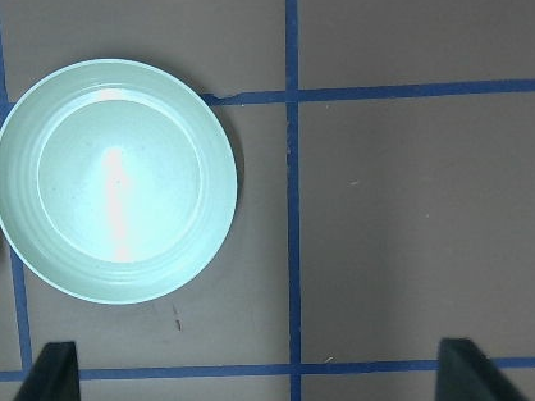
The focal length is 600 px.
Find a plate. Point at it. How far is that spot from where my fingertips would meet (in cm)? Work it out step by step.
Where the fingertips would meet: at (256, 352), depth ≈ 15.9 cm
Plate: at (114, 177), depth ≈ 49.5 cm
Forward = object depth - fingertip depth = 49.5 - 15.9 = 33.6 cm
Right of the fingertips ≈ -9.4 cm
Down from the fingertips ≈ -6.3 cm
Total distance = √(forward² + right² + down²) = √(33.6² + (-9.4)² + (-6.3)²) = 35.5 cm
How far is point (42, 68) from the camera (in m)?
0.487
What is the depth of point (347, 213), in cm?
50.2
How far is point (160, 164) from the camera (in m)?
0.492
